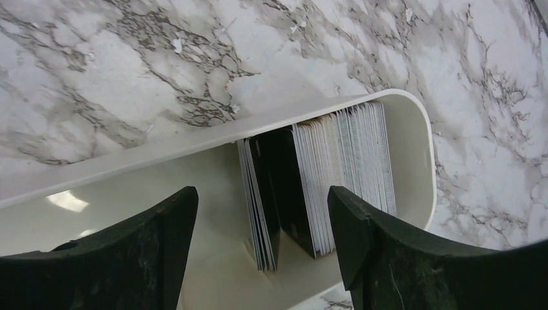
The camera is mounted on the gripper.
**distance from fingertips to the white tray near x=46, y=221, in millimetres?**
133 millimetres.

